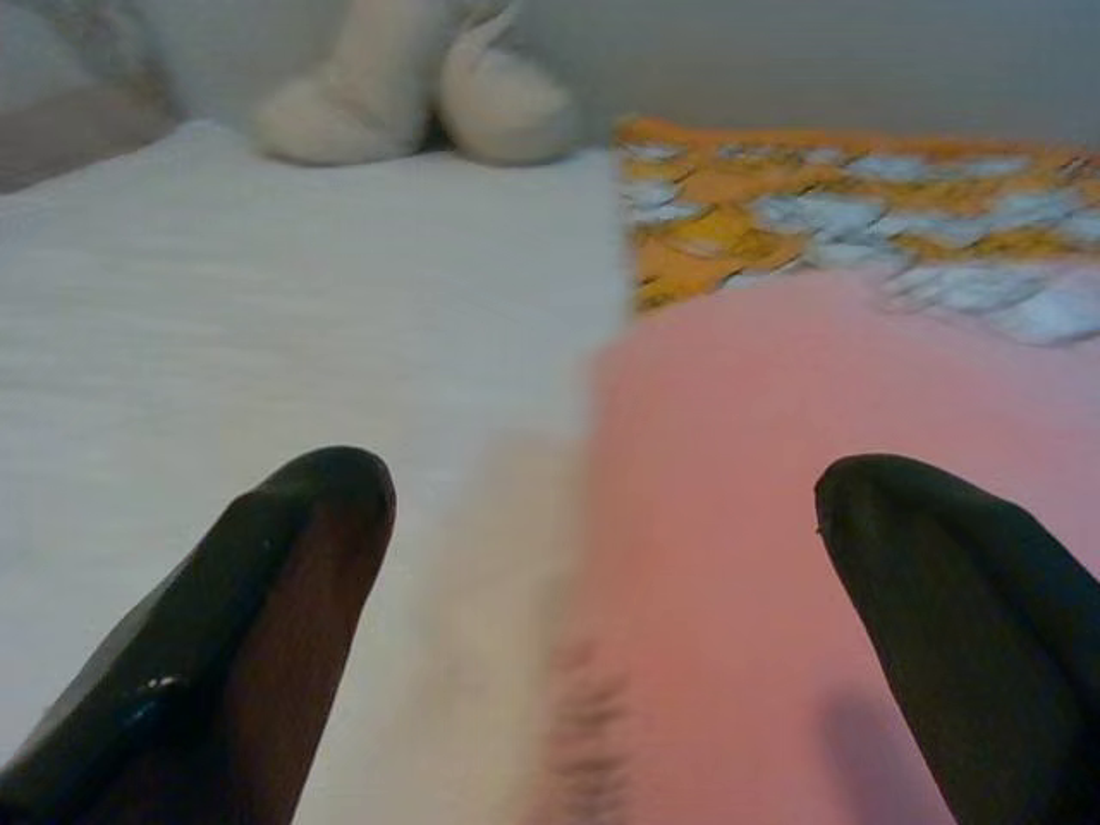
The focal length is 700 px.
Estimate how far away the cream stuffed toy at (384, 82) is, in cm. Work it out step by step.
Actual span ≈ 38.9 cm
Edges: (289, 82), (559, 82)
Span in pixels = 559 − 289 = 270 px
Distance from the camera = focal length × actual span ÷ span in pixels = 700 × 38.9 ÷ 270 = 100.9 cm
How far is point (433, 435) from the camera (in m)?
0.458
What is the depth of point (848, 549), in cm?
9.7
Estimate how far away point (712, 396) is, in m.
0.242
